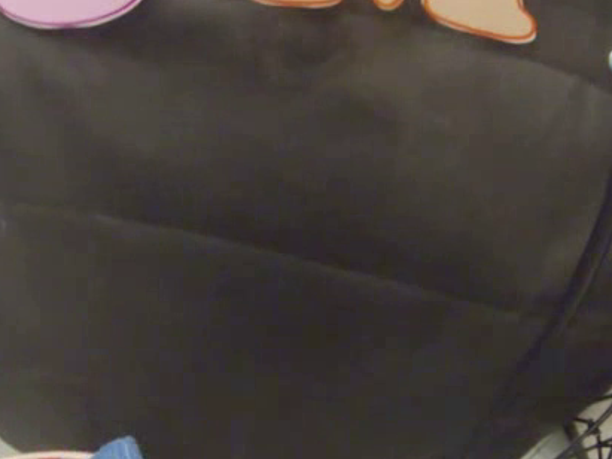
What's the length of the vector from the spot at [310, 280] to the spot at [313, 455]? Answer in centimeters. Somewhere around 42.8 cm.
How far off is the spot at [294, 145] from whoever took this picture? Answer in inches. It's 22.0 in away.
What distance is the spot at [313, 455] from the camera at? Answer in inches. It's roughly 31.6 in from the lens.
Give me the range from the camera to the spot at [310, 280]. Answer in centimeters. Somewhere near 63.2 cm.
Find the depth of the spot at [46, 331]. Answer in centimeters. 64.9 cm from the camera.
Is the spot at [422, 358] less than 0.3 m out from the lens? Nope
